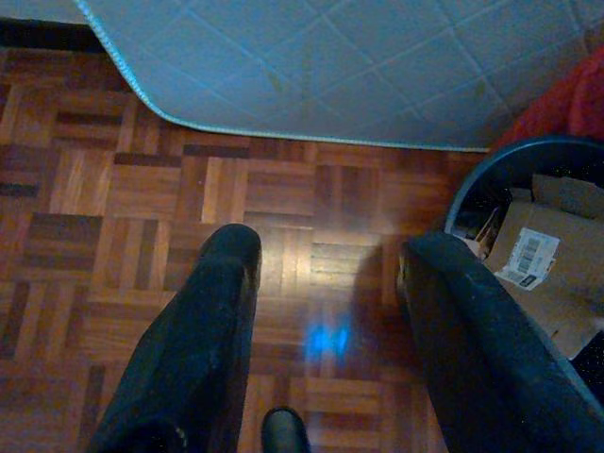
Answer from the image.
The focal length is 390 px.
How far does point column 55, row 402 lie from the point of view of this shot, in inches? Estimated at 23.7 inches.
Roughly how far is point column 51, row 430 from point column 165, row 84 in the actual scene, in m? Estimated: 0.565 meters.
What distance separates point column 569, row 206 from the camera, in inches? 18.5 inches from the camera.
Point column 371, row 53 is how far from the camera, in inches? Roughly 18.6 inches from the viewpoint.
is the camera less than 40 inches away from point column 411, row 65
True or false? True
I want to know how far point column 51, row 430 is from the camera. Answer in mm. Maybe 594 millimeters.
